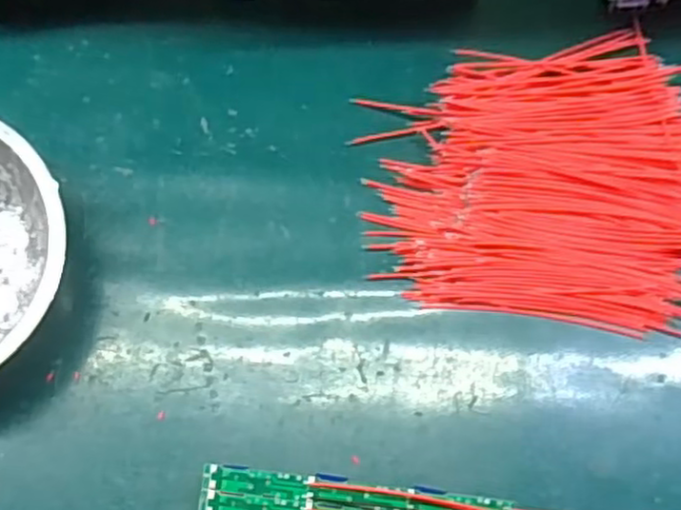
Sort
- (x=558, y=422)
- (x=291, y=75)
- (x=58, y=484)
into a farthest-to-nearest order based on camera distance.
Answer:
(x=291, y=75)
(x=558, y=422)
(x=58, y=484)

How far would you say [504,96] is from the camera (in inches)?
13.68

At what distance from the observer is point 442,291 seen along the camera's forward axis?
319mm

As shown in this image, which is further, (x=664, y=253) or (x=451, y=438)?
(x=664, y=253)

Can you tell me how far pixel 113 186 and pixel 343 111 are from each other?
114 millimetres

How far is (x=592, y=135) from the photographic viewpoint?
0.340 metres

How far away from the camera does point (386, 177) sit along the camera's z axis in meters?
0.338

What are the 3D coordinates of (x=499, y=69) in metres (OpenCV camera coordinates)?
(0.068, -0.080, 0.356)

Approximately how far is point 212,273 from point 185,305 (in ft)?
0.065

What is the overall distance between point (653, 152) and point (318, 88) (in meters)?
0.149

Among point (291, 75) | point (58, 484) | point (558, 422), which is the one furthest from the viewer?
point (291, 75)

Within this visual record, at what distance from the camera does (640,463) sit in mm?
301

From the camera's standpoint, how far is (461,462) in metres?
0.293

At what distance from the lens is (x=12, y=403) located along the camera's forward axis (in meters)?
0.282

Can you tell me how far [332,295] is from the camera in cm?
31.6

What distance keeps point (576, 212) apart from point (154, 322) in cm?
18.9

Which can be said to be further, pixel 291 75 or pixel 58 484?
pixel 291 75

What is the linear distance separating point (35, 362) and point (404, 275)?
17.0 centimetres

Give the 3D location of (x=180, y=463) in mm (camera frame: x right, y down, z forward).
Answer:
(-69, 90, 282)

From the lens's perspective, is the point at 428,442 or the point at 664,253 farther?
the point at 664,253

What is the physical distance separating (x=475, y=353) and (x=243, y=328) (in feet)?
0.335

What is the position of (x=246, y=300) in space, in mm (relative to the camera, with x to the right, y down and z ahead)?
(-44, 21, 311)

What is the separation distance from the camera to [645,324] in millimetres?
322
